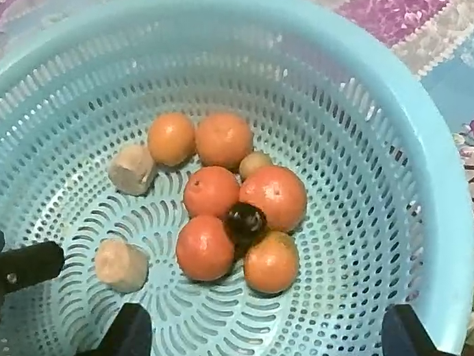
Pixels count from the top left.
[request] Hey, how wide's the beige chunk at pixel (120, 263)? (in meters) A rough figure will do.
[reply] 0.04
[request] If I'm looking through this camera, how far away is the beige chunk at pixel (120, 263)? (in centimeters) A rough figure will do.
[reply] 26
